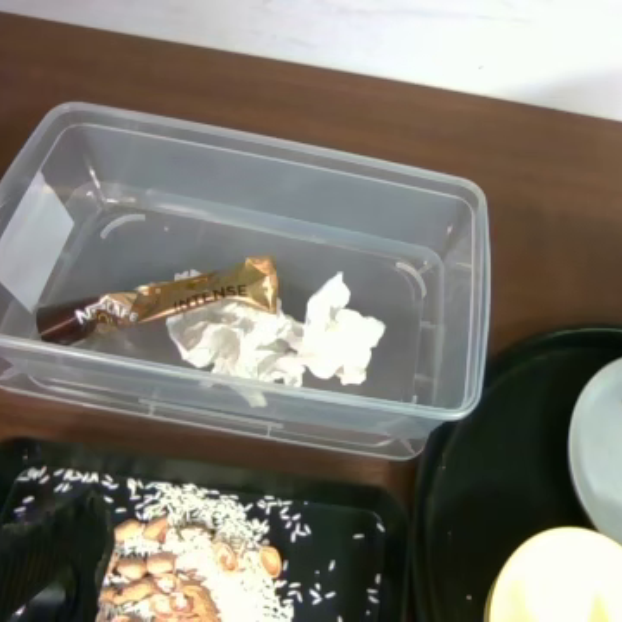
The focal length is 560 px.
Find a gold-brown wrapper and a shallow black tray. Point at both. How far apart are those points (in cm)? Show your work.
Gold-brown wrapper: pixel (246, 284), depth ~ 40.5 cm
Shallow black tray: pixel (496, 493), depth ~ 41.8 cm
Offset across the image ~ 24.0 cm
Depth offset = 41.8 - 40.5 = 1.3 cm
Total distance = sqrt(offset across the image**2 + depth offset**2) = sqrt(24.0**2 + 1.3**2) = 24.0 cm
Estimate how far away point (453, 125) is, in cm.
59.5
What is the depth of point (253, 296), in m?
0.406
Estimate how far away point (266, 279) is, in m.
0.410
